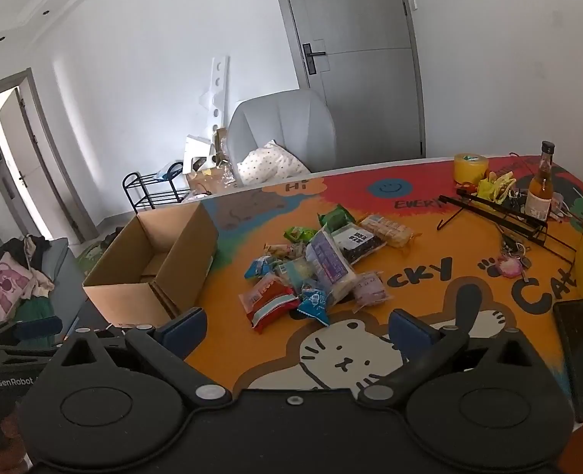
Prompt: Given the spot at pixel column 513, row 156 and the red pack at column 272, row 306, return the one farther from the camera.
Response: the spot at pixel column 513, row 156

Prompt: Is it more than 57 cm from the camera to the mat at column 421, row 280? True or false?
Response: false

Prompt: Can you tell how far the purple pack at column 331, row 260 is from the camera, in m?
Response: 0.367 m

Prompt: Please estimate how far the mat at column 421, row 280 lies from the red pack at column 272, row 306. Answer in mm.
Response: 203 mm

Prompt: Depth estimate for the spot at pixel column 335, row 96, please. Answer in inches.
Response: 73.8 in

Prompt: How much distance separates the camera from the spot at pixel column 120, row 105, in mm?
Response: 1986 mm

